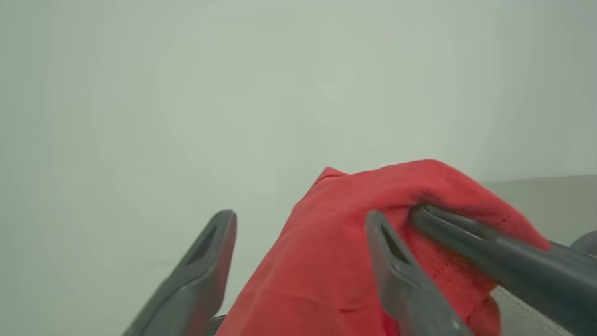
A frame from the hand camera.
Please report the distance between the lens and the point at (532, 125). (in centimetres) Round it. Spell it out.
eighty-five centimetres
I'd like the distance from the camera to the point at (475, 123). (in centimetres) Round it. Spell it out.
seventy-six centimetres
Where along the depth axis is the point at (569, 201), counting from the camera (centimetres)? Round it. Spell it out.
seventy-four centimetres
